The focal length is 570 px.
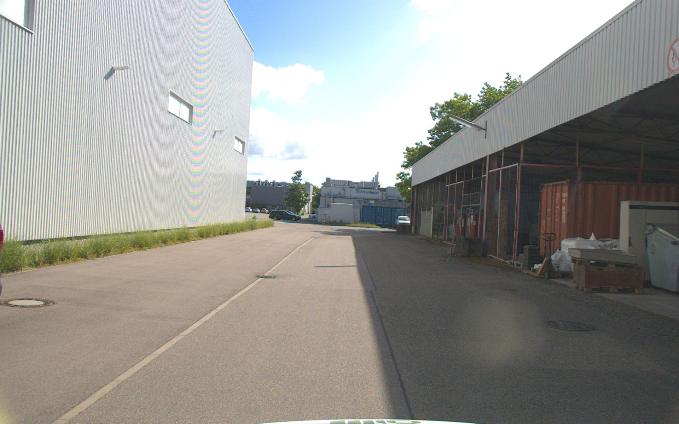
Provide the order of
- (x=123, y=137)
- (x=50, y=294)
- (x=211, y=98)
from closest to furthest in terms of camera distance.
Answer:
1. (x=50, y=294)
2. (x=123, y=137)
3. (x=211, y=98)

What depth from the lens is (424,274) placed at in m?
15.1

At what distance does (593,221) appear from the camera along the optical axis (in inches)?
643

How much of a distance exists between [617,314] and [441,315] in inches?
121

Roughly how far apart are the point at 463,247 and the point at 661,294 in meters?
10.5

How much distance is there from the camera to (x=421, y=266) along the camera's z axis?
56.6 feet

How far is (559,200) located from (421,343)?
11777 millimetres

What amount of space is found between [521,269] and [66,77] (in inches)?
589

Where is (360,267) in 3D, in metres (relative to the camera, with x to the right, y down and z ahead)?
(0.44, 1.63, 16.51)

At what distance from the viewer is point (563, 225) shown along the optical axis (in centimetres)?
1666

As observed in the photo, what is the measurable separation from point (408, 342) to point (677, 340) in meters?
3.65

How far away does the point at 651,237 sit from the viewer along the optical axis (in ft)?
43.1

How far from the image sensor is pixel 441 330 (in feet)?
25.1

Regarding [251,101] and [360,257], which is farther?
[251,101]

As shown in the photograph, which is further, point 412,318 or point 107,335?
point 412,318

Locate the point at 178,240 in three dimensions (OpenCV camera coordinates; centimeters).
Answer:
(-626, 113, 2142)

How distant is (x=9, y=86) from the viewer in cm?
1457

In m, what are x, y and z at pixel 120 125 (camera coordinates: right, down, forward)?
(-8.55, -3.00, 21.78)

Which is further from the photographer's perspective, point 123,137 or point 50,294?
point 123,137

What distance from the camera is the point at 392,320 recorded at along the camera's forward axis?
827 centimetres

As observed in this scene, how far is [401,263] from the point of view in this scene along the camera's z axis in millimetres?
18675

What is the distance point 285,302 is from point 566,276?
8837mm

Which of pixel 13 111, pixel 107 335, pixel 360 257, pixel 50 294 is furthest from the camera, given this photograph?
pixel 360 257
